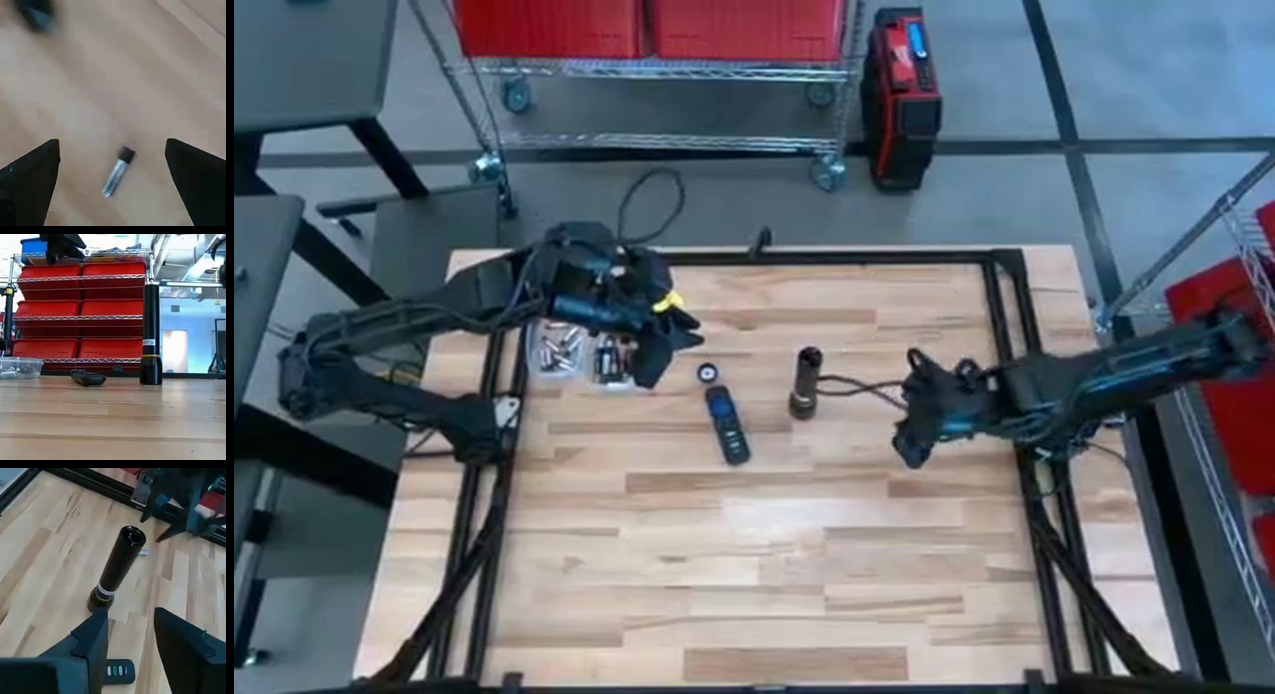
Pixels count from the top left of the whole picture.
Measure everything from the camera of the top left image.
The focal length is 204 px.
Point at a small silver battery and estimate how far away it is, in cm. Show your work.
Position in the image: (115, 171)
Edge pixels: (106, 196), (129, 148)
Size in pixels = sqrt((129 - 106)^2 + (196 - 148)^2) = 53 px
True size ≈ 5.2 cm
Depth = focal length * true size / size in pixels = 204 * 5.2 / 53 = 20.0 cm
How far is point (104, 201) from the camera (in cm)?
19.8
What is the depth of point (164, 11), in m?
0.22
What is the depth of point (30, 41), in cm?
21.9
